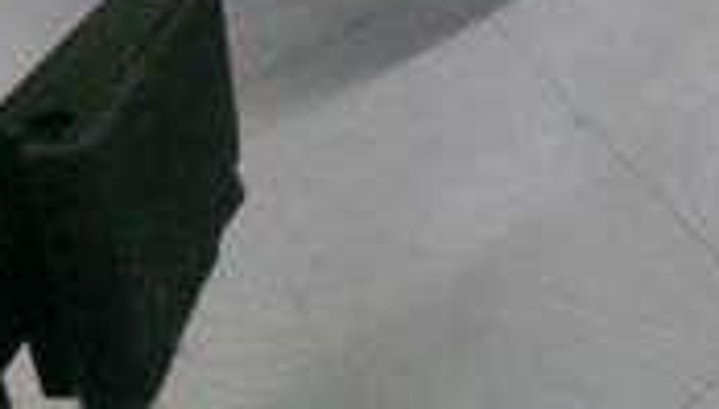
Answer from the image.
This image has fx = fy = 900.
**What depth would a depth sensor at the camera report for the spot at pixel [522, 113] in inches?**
about 6.4 inches

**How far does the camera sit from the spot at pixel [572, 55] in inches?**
about 6.6 inches

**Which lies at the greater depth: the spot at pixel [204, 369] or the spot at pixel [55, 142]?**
the spot at pixel [204, 369]

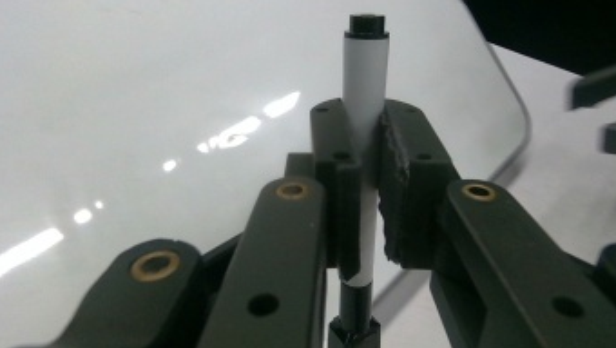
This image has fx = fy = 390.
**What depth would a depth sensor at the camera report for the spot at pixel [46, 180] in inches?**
about 7.0 inches

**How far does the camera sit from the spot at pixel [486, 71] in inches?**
about 13.1 inches

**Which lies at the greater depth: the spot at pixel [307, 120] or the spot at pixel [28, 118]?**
the spot at pixel [307, 120]

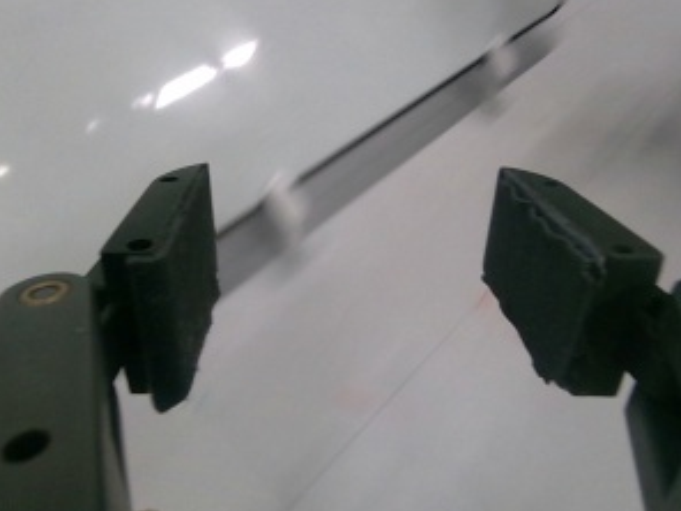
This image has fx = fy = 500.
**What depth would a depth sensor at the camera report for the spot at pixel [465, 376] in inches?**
about 8.1 inches

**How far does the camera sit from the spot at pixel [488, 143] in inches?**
about 11.5 inches

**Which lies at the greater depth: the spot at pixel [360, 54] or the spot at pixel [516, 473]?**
the spot at pixel [360, 54]

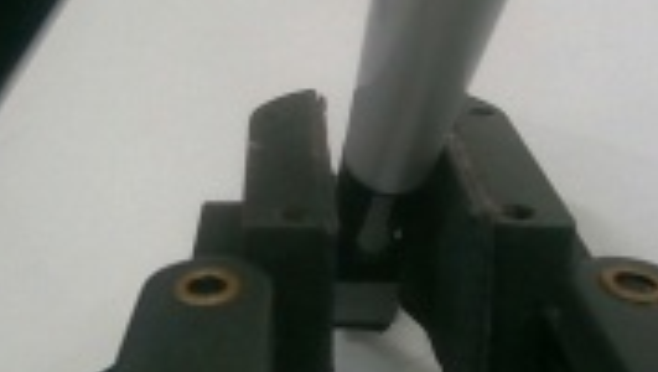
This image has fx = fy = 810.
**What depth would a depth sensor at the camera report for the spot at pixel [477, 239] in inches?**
about 3.1 inches

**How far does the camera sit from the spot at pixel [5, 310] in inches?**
about 6.6 inches

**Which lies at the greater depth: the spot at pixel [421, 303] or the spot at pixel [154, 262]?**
the spot at pixel [154, 262]

